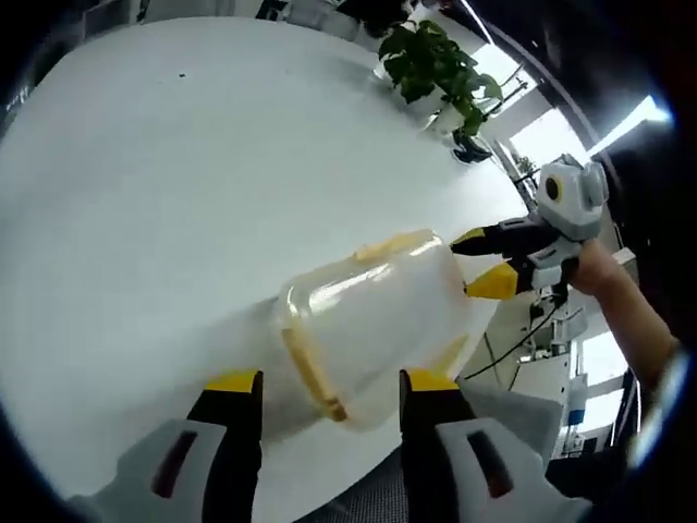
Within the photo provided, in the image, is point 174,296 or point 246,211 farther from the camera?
point 246,211

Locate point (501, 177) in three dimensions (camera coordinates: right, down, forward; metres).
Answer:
(0.828, -0.453, 0.928)

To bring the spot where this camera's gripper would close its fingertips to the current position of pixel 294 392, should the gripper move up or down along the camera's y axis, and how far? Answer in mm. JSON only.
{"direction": "down", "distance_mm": 56}

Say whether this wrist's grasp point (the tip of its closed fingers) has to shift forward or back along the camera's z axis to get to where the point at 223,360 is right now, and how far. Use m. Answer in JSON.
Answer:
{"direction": "forward", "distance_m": 0.027}

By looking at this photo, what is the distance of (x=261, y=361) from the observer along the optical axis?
166 millimetres

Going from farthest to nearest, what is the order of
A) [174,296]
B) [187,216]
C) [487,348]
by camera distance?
[487,348]
[187,216]
[174,296]

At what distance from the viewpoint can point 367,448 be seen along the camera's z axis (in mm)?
176

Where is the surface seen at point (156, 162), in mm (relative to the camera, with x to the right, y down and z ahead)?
(-193, -106, 165)

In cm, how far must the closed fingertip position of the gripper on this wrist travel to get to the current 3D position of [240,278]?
10.8

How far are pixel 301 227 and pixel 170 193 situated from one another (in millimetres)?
139

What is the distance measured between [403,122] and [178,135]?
0.487 metres

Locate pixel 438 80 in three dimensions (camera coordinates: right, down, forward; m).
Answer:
(0.246, -0.470, 0.411)

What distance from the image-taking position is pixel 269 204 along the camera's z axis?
0.219m

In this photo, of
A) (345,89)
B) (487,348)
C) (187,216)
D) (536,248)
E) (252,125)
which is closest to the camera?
(187,216)

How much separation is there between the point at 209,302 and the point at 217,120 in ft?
0.737

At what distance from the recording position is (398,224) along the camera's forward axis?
30.7 cm

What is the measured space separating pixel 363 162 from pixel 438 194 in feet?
0.591

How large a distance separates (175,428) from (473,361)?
2.043 metres

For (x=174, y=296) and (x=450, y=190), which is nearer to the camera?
(x=174, y=296)

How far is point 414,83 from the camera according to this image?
45.4 cm

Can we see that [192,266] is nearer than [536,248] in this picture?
Yes

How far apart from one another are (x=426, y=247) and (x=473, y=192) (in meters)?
0.475

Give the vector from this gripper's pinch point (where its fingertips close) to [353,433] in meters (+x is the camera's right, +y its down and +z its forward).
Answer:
(0.013, 0.110, 0.053)

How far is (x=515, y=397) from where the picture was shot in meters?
0.194

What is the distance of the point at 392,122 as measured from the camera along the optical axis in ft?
1.442

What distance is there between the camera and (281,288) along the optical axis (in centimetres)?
19.7

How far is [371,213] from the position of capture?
288 mm
